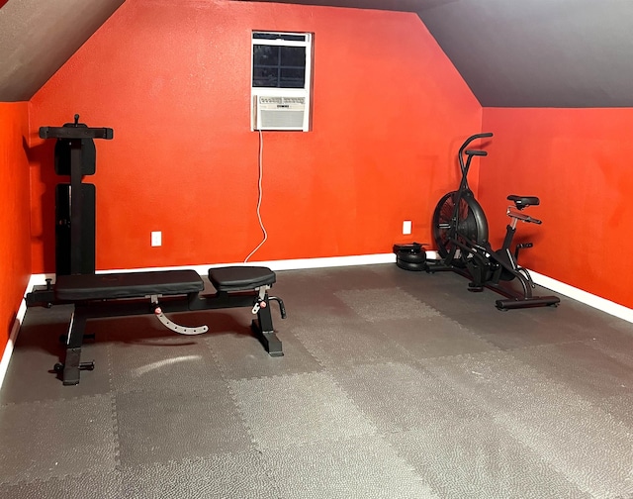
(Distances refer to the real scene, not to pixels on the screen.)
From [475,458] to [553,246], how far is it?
2.77m

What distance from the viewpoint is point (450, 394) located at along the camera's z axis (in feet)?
10.5

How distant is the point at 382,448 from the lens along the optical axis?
8.82ft

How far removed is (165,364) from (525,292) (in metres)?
2.49

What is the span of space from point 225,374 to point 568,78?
118 inches

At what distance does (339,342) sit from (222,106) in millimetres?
2136

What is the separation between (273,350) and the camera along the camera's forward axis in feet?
11.9

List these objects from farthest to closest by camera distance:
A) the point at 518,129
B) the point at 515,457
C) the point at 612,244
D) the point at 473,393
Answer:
the point at 518,129
the point at 612,244
the point at 473,393
the point at 515,457

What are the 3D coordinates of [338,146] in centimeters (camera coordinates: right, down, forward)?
(18, -82, 538)

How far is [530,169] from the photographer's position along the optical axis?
5.19 meters

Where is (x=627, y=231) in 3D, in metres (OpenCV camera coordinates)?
(1.99, -0.12, 4.32)

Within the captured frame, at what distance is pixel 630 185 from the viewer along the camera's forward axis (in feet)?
14.1

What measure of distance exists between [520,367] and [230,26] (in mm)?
3136

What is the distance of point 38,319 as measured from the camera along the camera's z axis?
410cm

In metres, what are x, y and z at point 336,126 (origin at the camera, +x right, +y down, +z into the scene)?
(0.16, -0.97, 5.34)

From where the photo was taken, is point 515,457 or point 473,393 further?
point 473,393

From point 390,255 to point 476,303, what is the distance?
1.20m

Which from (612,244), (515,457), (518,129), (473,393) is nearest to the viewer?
(515,457)

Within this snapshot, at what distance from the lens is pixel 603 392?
3.27 meters

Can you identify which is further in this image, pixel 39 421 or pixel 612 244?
pixel 612 244

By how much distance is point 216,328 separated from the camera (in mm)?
4035

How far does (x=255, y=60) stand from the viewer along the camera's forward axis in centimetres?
516

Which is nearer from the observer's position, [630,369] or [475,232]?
[630,369]
